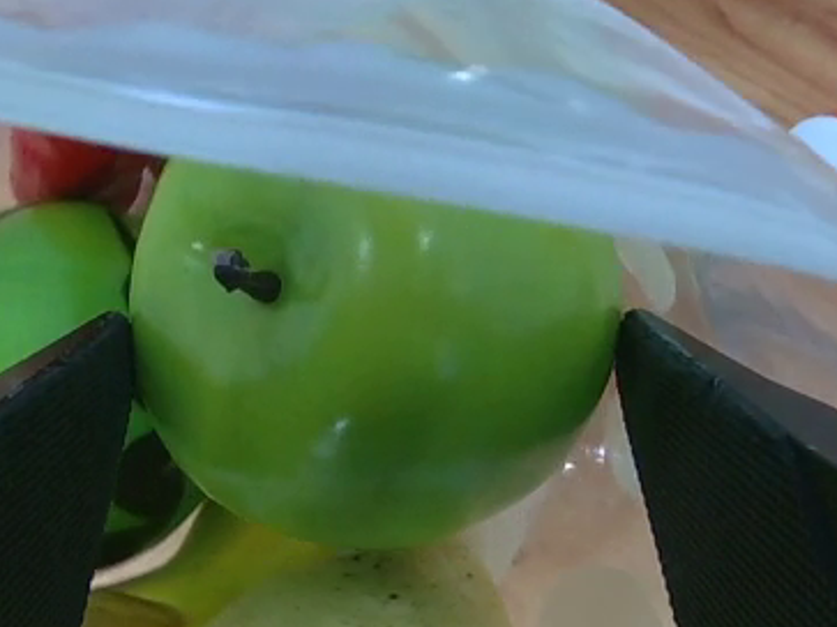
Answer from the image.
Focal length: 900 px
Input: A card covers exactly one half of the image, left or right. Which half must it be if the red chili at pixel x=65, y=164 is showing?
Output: right
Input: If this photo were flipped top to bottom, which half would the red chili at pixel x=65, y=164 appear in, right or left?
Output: left
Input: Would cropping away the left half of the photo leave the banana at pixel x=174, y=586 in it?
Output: no
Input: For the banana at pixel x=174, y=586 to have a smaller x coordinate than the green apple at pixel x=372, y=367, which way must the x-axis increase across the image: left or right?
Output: right
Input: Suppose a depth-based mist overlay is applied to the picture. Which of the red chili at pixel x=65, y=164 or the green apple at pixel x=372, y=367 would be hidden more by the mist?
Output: the red chili
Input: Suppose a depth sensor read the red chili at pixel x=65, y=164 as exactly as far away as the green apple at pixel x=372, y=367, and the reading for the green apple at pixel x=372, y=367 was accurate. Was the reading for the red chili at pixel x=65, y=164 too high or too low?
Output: too low
